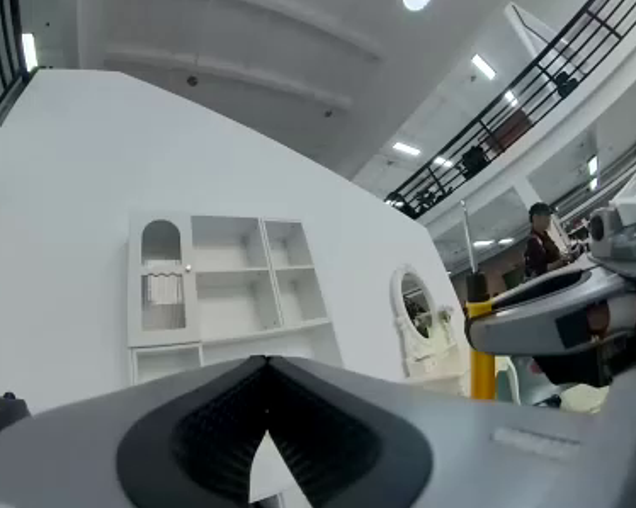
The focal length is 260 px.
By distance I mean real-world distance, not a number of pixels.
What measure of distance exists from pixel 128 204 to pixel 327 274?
135.5 centimetres

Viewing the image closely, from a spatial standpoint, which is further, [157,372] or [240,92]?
[240,92]

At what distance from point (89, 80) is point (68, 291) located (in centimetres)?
182.8

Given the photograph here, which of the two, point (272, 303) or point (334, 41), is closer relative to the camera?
point (272, 303)

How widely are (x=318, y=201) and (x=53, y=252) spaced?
6.073 feet

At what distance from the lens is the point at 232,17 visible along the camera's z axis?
281.1 centimetres

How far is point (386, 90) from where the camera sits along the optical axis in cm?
470.0

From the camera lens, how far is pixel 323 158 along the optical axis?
589.5 centimetres

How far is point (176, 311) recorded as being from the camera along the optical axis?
92.8 centimetres

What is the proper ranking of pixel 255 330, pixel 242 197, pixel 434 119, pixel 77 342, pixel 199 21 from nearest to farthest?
pixel 77 342 < pixel 255 330 < pixel 242 197 < pixel 199 21 < pixel 434 119

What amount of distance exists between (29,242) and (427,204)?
5586 millimetres

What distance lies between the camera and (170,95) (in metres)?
1.721

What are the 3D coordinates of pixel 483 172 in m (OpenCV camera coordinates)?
(2.906, -1.349, 4.104)

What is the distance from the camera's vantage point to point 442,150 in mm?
5008

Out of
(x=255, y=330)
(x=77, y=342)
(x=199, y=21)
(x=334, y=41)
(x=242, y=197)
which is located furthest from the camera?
(x=334, y=41)

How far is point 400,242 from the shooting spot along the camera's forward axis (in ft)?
8.255

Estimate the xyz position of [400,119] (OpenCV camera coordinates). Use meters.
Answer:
(1.739, -2.658, 4.827)

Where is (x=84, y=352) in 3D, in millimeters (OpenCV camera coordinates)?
(-1011, 468, 817)

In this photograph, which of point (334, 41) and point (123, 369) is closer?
point (123, 369)

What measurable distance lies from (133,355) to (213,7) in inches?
174.46

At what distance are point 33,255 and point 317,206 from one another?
1.916 m

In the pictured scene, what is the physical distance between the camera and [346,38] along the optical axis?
3.592 metres

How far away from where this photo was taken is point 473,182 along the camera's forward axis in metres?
4.265
